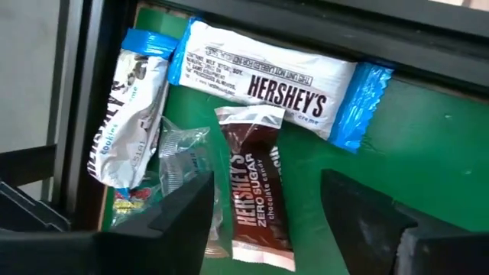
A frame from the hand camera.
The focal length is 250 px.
If an outpainting tool extended the scene outward past the brown bar located at (256, 194), away from the white-and-blue wrapper, which border would grow, left or right?
1: right 2: left
-> 1
Which side of the photo, bottom or top, should a crop start from so that the brown bar located at (256, 194) disappears before the white-and-blue wrapper?
1: bottom 2: top
-> 1
Treated as a south-up map, would the white bar located at (263, 80) lie to the south of the brown bar located at (256, 194)?
1: no 2: yes
-> 2
When the gripper slides sideways to push the white-and-blue wrapper, which side of the gripper leads, right or left, from the camera's view?
1: left 2: right
-> 1
